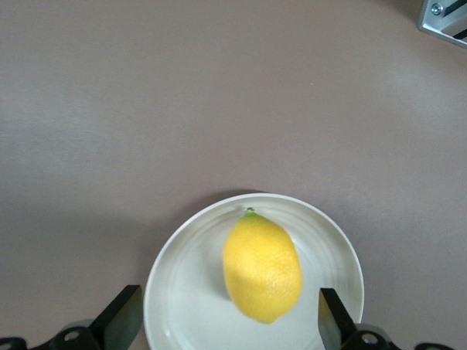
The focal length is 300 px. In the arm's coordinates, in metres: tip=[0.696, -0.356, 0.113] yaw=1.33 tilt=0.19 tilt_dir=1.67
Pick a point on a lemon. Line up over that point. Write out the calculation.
Lemon: pixel (261, 268)
Where the gripper would land: (220, 264)
Gap right in the image ≈ 0.028 m
Gap up in the image ≈ 0.002 m
Image right, in the arm's axes = (cos(yaw), sin(yaw)) = (cos(1.33), sin(1.33)) = (0.238, 0.971)
Image up, in the arm's axes = (-sin(yaw), cos(yaw)) = (-0.971, 0.238)
Move = gap right × image right + gap up × image up = 0.028 × (0.238, 0.971) + 0.002 × (-0.971, 0.238) = (0.005, 0.028) m
New position = tip + move = (0.696, -0.356) + (0.005, 0.028) = (0.701, -0.328) m
Length of the move = √(0.005² + 0.028²) = 0.028 m
Lined up before moving (within 0.02 m)? 0.028 ≥ 0.02, so no
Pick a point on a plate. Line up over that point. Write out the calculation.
Plate: pixel (196, 330)
Where the gripper would land: (220, 264)
Gap right in the image ≈ -0.021 m
Gap up in the image ≈ -0.068 m
Image right, in the arm's axes = (cos(yaw), sin(yaw)) = (cos(1.33), sin(1.33)) = (0.238, 0.971)
Image up, in the arm's axes = (-sin(yaw), cos(yaw)) = (-0.971, 0.238)
Move = gap right × image right + gap up × image up = -0.021 × (0.238, 0.971) + (-0.068) × (-0.971, 0.238) = (0.061, -0.037) m
New position = tip + move = (0.696, -0.356) + (0.061, -0.037) = (0.757, -0.393) m
Length of the move = √(0.061² + (-0.037)²) = 0.071 m
Lined up before moving (within 0.02 m)? 0.071 ≥ 0.02, so no
